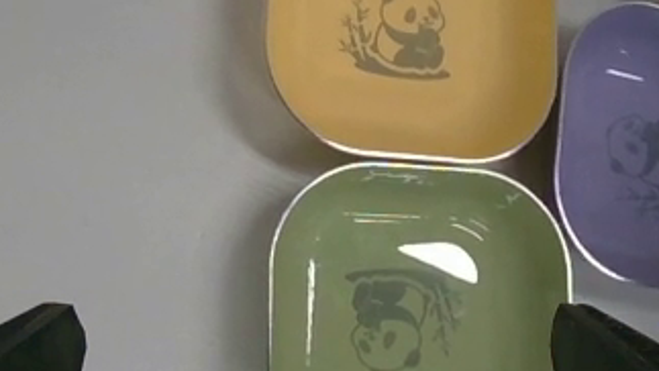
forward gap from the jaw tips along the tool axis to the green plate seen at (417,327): 0.124 metres
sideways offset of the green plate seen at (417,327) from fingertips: right: 0.041 metres
